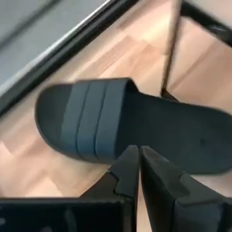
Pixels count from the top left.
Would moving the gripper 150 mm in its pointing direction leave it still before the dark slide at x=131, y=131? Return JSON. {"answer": false}
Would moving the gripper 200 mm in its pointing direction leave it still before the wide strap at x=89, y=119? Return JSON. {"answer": false}
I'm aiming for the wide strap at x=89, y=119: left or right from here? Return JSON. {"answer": "left"}
